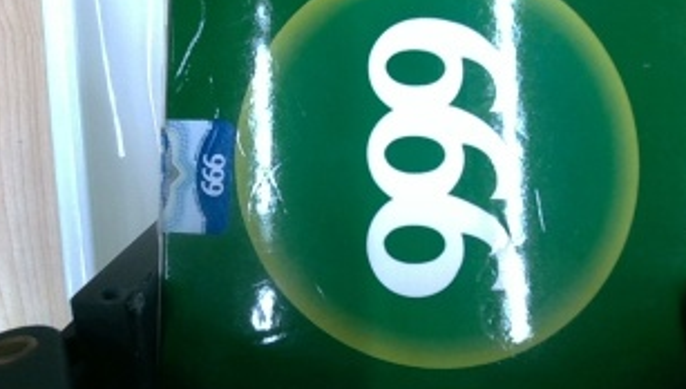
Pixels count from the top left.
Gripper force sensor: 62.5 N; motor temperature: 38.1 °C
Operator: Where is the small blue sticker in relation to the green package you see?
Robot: It is stuck on the left edge of the green package.
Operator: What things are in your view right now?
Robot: A glossy green package, a small blue sticker, some black parts, a white strip and a light wood-like surface.
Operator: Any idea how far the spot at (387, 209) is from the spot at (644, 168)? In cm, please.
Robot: roughly 3.9 cm
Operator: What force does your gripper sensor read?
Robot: 62.5 N
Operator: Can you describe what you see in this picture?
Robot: A shiny green package with a yellow-edged circle and large white digits fills most of the view, with a blue sticker at its edge and black parts at the lower left.
